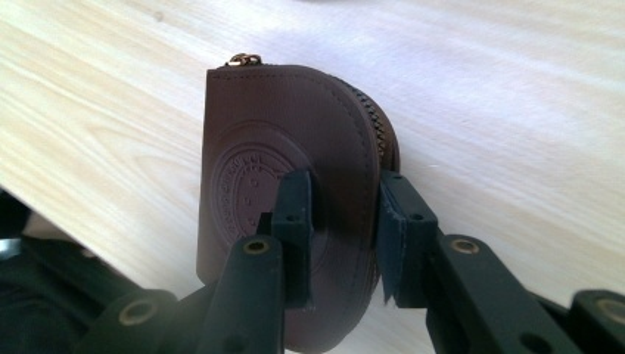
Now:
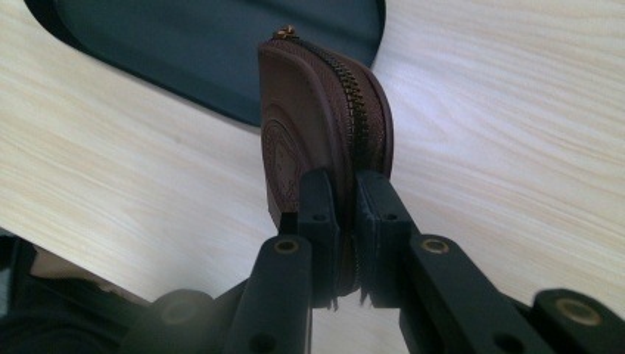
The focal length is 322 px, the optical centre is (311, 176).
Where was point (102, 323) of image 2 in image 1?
[77, 299]
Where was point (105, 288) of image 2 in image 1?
[88, 254]
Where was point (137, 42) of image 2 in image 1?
out of view
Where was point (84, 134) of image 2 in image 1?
[47, 24]
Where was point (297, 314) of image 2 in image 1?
on the gripper
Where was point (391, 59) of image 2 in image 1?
out of view
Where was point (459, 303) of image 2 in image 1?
on the gripper
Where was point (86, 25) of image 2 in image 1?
out of view
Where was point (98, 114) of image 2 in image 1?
out of view
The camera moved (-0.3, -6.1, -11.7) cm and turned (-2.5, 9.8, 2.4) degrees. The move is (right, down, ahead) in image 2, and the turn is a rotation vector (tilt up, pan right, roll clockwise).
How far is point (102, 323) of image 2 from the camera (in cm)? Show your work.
Same point in image 1: (77, 299)
Lens distortion: small
Corrected for the turn = (77, 299) rotated by (2.5, -9.8, -2.4) degrees = (-8, 313)
Disparity in x = -8 - 102 = -110 px
Pixels from centre = -8 - 311 = -319 px
Depth = (focal length × move right - pixels from centre × move ahead) / disparity = (322 × (-0.3) - (-319) × (-11.7)) / (-110) = (-96.6 - 3732.3) / (-110) = -3828.9 / (-110) = 34.8 cm
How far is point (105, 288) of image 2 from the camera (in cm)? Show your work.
Same point in image 1: (88, 254)
Lens distortion: small
Corrected for the turn = (88, 254) rotated by (2.5, -9.8, -2.4) degrees = (2, 262)
Disparity in x = 2 - 105 = -103 px
Pixels from centre = 2 - 311 = -309 px
Depth = (focal length × move right - pixels from centre × move ahead) / disparity = (322 × (-0.3) - (-309) × (-11.7)) / (-103) = (-96.6 - 3615.3) / (-103) = -3711.9 / (-103) = 36.0 cm
